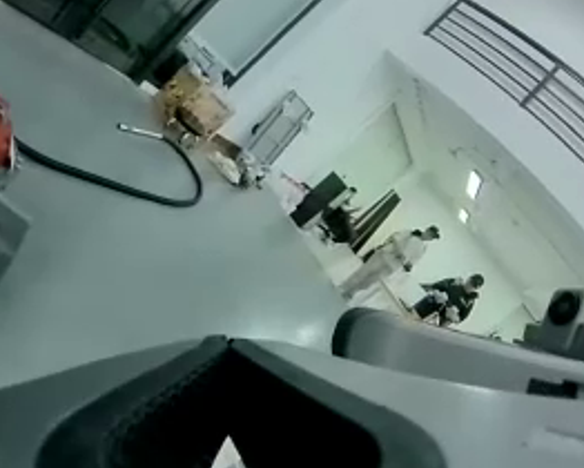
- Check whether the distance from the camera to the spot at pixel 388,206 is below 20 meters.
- Yep
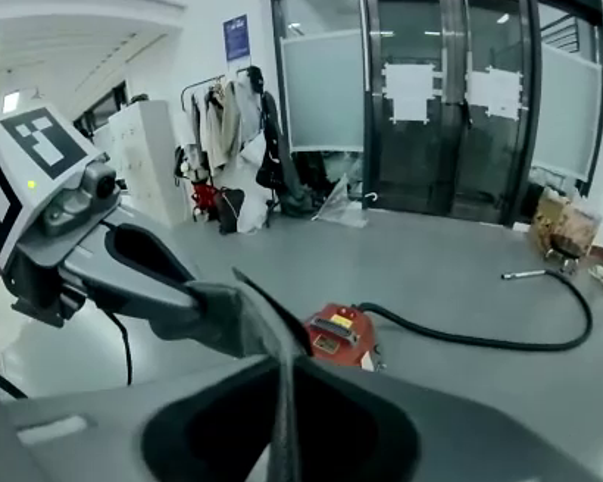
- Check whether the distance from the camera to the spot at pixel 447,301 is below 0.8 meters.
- Nope
